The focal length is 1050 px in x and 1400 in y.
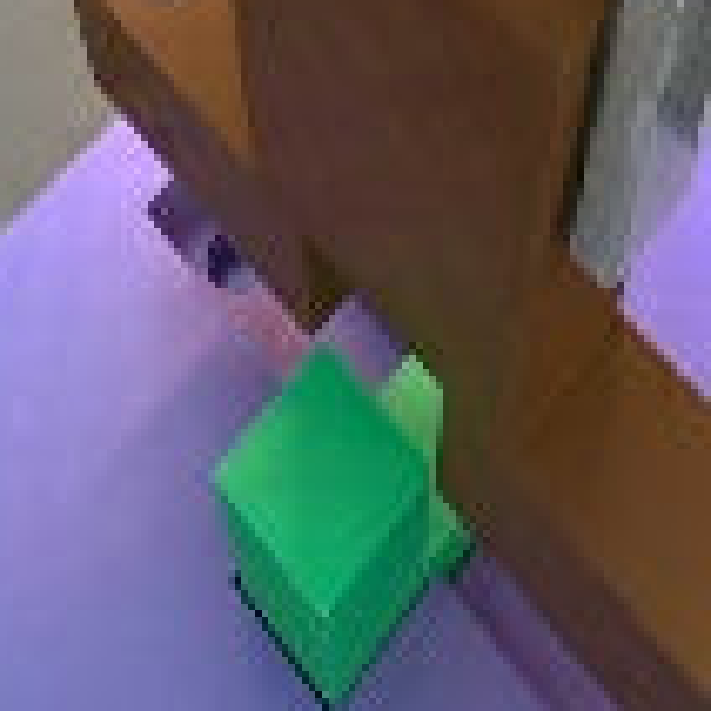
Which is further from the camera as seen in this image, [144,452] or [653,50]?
[144,452]

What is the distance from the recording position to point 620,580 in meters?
0.175

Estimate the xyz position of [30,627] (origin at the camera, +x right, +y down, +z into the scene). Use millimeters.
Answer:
(-75, 47, 247)

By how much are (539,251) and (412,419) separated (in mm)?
112

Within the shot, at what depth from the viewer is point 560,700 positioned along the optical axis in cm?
26.1

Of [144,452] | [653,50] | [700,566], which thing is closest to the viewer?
[653,50]

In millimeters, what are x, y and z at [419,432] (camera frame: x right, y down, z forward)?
(15, 13, 251)

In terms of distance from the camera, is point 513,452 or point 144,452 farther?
point 144,452

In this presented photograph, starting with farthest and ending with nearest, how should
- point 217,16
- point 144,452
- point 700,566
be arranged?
point 144,452
point 217,16
point 700,566

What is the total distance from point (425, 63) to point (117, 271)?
159 millimetres

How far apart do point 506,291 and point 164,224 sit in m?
0.164

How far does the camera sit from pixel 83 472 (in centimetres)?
26.0

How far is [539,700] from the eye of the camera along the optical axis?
0.788ft

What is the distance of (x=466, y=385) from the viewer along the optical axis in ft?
0.585

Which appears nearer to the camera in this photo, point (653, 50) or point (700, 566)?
point (653, 50)

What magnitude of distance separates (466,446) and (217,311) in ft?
0.332

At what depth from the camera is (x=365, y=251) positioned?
0.605 ft

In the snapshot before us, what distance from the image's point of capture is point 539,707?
0.240 meters

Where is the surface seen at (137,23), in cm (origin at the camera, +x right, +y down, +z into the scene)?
(-4.7, -5.4, 22.2)

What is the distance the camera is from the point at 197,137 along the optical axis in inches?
8.80

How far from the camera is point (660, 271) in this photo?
0.907 feet

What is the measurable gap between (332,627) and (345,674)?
0.030m
